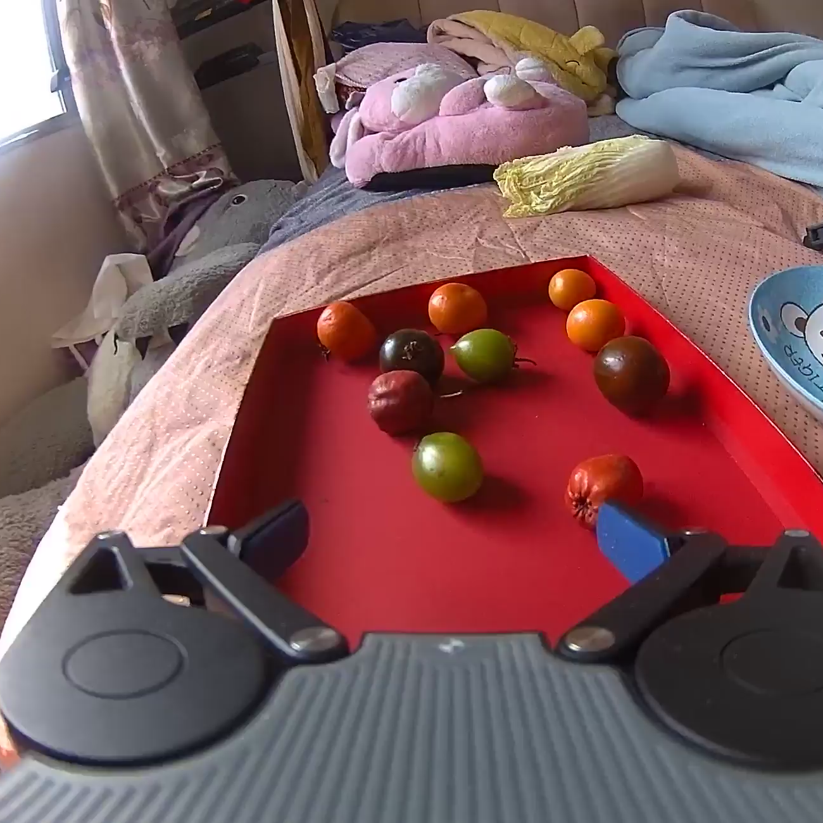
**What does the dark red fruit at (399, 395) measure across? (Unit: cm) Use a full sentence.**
A grasp on the dark red fruit at (399, 395) requires a jaw opening of about 3.4 centimetres.

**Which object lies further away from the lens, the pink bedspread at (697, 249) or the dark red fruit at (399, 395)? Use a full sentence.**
Of the pink bedspread at (697, 249) and the dark red fruit at (399, 395), the one sitting further away is the pink bedspread.

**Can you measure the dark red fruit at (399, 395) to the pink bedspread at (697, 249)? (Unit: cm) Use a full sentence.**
The dark red fruit at (399, 395) and the pink bedspread at (697, 249) sit about 29.3 centimetres from each other.

